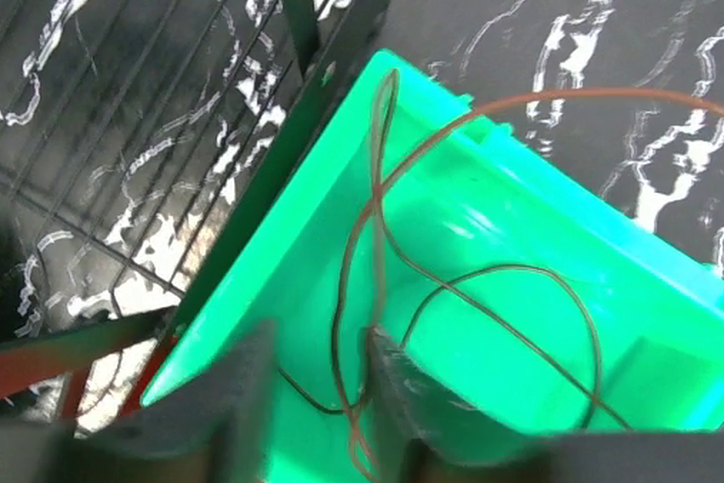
The side-to-side move that centers the gripper on the green plastic bin at x=689, y=339 is 128 millimetres to the right.
